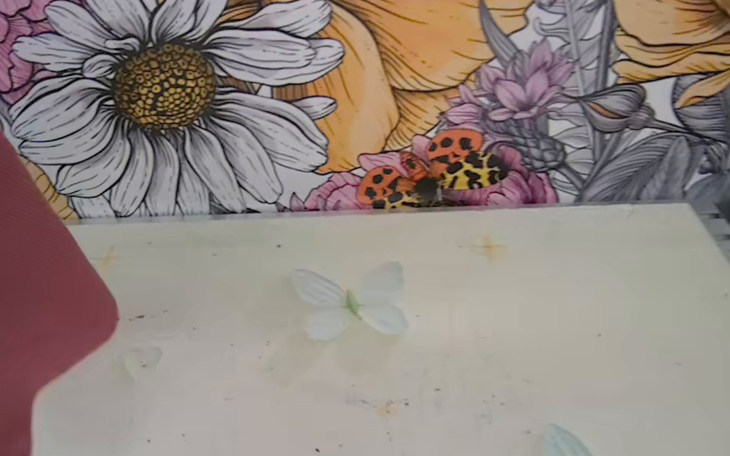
The depth of the surface at (146, 304) is 19 inches.
The range from the camera to the surface at (460, 325) is 18 inches.
Of the pair the surface at (426, 143) and the surface at (450, 15), the one farther out is the surface at (426, 143).
The surface at (591, 318) has a depth from the camera of 19 inches.
